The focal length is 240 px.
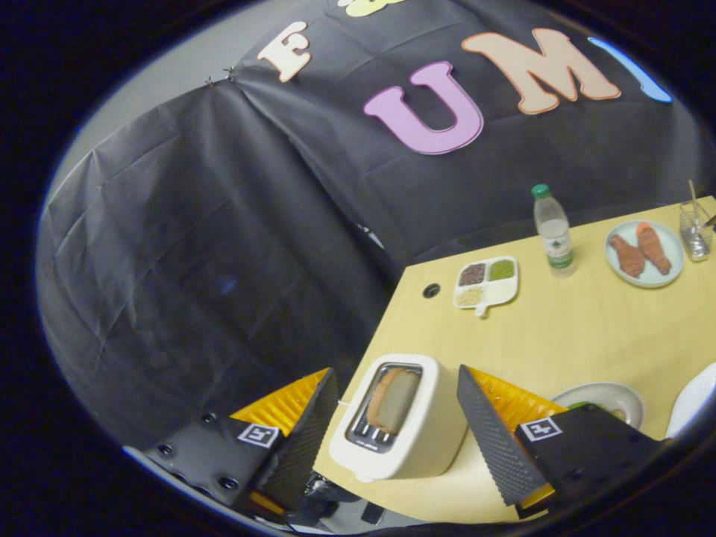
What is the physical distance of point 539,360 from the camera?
11.80 inches

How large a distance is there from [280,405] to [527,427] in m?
0.102

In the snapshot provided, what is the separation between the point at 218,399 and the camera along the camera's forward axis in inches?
22.25

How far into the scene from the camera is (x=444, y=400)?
0.826ft

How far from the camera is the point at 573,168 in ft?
1.355

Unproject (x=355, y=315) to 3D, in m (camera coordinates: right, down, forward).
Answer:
(-0.013, 0.206, 0.919)

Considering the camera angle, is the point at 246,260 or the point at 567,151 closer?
the point at 567,151

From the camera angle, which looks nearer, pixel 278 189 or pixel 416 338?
pixel 416 338

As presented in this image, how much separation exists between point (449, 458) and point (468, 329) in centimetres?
31.4

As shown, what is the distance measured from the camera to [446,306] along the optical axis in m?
0.576

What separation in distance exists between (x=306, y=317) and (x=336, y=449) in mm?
582

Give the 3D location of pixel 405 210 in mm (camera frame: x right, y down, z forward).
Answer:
(156, -228, 803)

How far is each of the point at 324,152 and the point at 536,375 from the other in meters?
0.922

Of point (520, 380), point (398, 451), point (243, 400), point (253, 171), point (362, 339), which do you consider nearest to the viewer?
point (398, 451)

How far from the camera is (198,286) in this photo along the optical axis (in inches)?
23.82

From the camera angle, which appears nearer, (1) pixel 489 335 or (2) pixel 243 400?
(1) pixel 489 335

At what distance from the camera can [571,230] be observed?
0.453 metres

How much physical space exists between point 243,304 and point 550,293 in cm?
80.0

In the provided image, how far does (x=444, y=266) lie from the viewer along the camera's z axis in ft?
2.362

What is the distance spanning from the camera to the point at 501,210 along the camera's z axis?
640 millimetres

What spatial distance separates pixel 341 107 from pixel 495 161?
1.684ft

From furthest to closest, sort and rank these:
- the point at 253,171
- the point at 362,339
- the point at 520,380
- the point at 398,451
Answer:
the point at 362,339, the point at 253,171, the point at 520,380, the point at 398,451

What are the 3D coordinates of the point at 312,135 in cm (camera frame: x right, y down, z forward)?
(-18.1, -53.6, 74.0)
